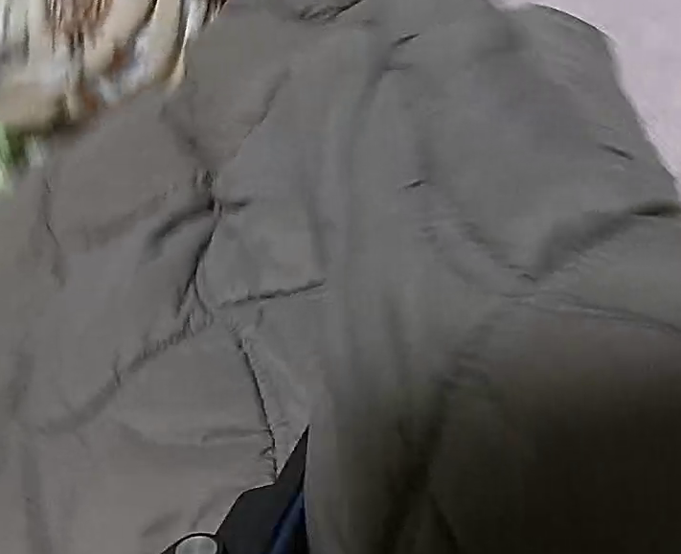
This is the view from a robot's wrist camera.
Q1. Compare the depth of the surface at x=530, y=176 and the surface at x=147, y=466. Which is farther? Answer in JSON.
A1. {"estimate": "surface at x=147, y=466"}

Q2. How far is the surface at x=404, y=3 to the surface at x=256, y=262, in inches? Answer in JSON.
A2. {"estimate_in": 3.9}

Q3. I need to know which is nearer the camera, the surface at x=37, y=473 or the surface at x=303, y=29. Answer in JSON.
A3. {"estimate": "surface at x=37, y=473"}

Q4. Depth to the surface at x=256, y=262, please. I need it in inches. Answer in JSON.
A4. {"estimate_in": 6.6}

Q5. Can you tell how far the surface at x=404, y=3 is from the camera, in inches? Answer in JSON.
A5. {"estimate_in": 7.3}

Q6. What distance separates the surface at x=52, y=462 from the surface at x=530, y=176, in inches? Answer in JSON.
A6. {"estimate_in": 6.9}

